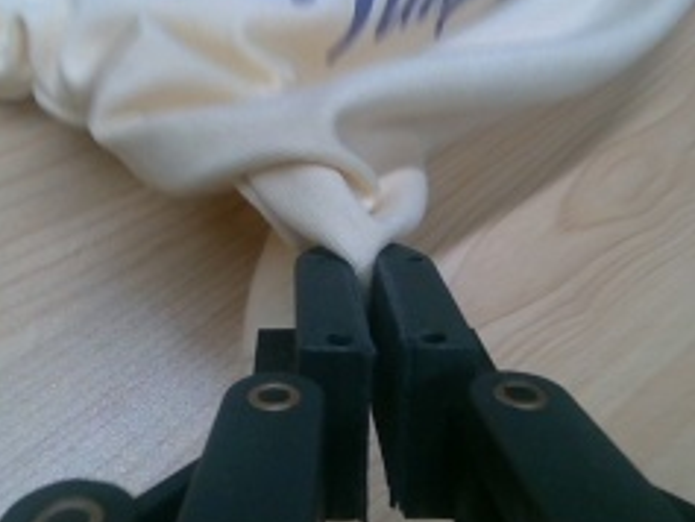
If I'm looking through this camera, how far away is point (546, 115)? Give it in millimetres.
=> About 205 mm from the camera.
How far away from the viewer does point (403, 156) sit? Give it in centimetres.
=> 15.0 cm.
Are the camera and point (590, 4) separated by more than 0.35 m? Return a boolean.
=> false
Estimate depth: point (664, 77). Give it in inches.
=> Depth: 8.9 in.
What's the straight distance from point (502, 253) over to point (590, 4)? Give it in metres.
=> Just about 0.073 m.
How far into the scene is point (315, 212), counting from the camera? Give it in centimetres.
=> The camera is 11.7 cm from point (315, 212).
